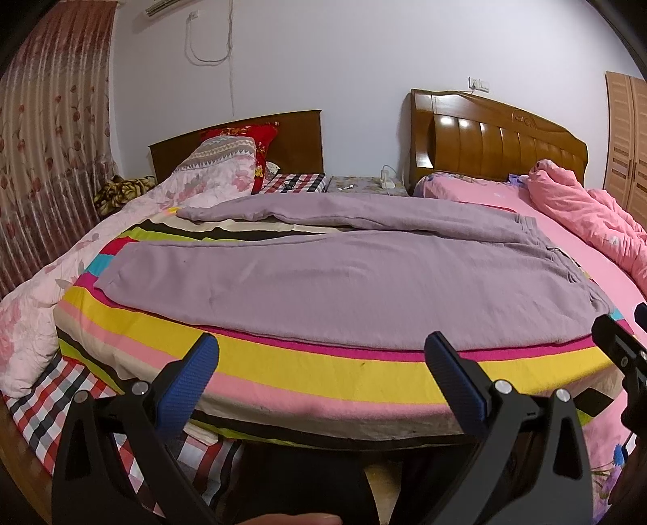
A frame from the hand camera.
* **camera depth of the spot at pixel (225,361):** 21.8 centimeters
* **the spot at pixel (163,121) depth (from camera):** 151.5 centimeters
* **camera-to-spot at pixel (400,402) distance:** 17.4 centimeters
